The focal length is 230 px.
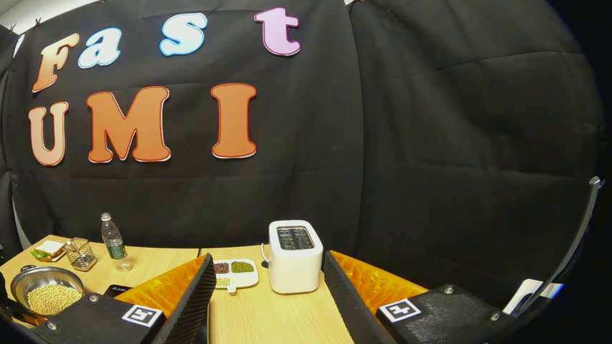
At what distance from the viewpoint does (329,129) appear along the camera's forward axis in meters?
0.950

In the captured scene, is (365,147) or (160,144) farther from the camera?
(365,147)

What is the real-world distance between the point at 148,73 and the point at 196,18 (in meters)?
0.338

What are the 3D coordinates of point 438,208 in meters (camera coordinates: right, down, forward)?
(0.478, 0.151, 0.707)

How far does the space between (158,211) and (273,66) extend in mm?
812

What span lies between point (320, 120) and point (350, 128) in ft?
0.480

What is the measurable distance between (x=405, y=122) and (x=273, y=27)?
0.703m

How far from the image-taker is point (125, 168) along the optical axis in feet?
2.193

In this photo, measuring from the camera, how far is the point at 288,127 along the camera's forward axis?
2.913 feet

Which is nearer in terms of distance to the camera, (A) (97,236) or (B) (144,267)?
(B) (144,267)

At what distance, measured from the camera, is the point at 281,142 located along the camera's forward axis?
887 millimetres

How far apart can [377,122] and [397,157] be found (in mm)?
195

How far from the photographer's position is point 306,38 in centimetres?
85.2

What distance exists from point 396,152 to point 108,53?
4.217 feet

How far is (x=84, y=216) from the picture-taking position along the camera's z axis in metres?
0.617

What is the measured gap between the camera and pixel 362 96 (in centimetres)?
98.6

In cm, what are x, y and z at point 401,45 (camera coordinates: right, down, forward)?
(42.5, -56.9, 74.6)

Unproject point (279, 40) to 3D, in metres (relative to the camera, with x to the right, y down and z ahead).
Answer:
(-0.087, -0.626, 0.809)

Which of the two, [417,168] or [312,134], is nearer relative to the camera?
[417,168]

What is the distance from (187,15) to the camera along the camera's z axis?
2.094 ft

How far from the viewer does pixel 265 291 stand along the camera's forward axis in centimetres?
53.2
